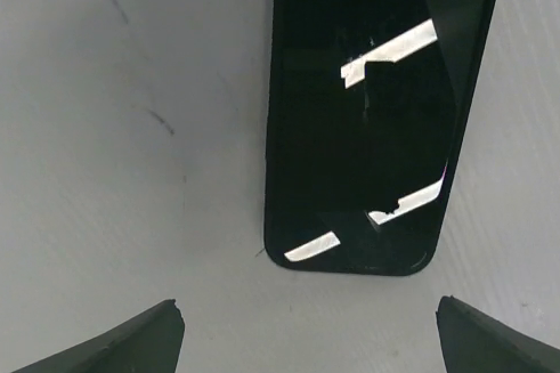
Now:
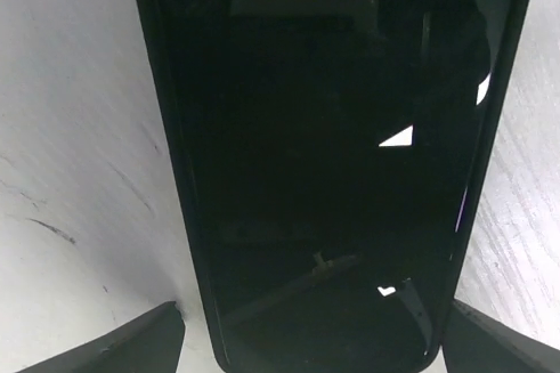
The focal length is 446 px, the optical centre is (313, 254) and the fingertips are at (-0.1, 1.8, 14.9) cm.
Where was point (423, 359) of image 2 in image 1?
[423, 257]
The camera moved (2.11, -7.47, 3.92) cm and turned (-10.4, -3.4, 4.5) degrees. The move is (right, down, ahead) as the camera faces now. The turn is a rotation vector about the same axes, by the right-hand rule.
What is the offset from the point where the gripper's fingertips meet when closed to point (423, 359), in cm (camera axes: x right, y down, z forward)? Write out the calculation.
Same point in image 1: (423, 257)
Lens distortion: small
Corrected for the turn = (423, 257) rotated by (10.4, 3.4, -4.5) degrees = (450, 165)
Shift in y = 165 − 359 = -194 px
Pixels from centre = 165 − 254 = -89 px
Depth = (focal length × move down − pixels from centre × move ahead) / shift = (446 × (-7.47) − (-89) × 3.92) / (-194) = (-3331.62 − (-348.88)) / (-194) = -2982.74 / (-194) = 15.4 cm
Right of the camera = (x − centre x) × depth / focal length = (423 − 313) × 15.4 / 446 = 3.8 cm
Down from the camera = (y − centre y) × depth / focal length = (359 − 254) × 15.4 / 446 = 3.6 cm
From the fingertips = (right, down, depth) − fingertips = (3.8, 3.6, 15.4) − (-0.1, 1.8, 14.9) = (3.9, 1.8, 0.5) cm
Between the fingers? maybe
